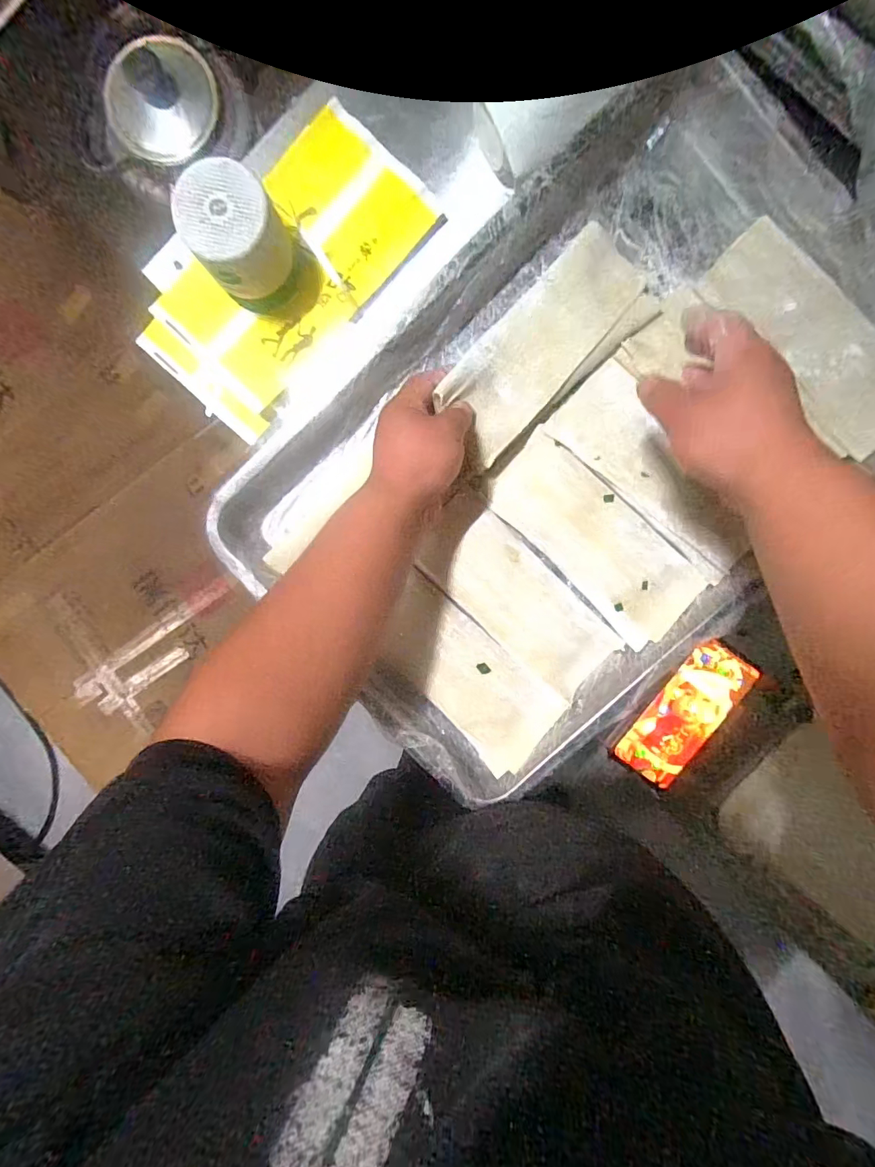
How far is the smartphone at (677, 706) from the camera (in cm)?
48.5
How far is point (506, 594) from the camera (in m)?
0.440
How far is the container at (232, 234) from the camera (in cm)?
40.0
